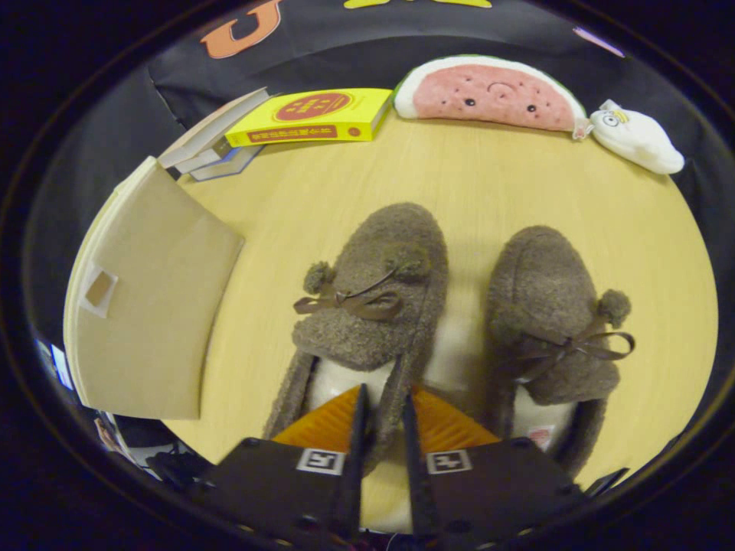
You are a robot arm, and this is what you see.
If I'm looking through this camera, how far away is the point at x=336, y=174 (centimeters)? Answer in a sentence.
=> Measured from the camera, the point at x=336, y=174 is 29.8 centimeters away.
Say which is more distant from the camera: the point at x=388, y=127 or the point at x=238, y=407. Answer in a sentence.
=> Depth comparison of the point at x=388, y=127 and the point at x=238, y=407: the farther is the point at x=388, y=127.
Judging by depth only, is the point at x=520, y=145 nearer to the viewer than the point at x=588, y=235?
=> No
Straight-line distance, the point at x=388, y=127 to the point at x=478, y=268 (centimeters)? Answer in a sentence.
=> Taking depth into account, the point at x=388, y=127 and the point at x=478, y=268 are 31.8 centimeters apart.
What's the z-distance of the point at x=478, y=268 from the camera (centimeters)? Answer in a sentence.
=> The point at x=478, y=268 has a depth from the camera of 19.2 centimeters.
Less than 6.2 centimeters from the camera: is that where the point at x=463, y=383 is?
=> No
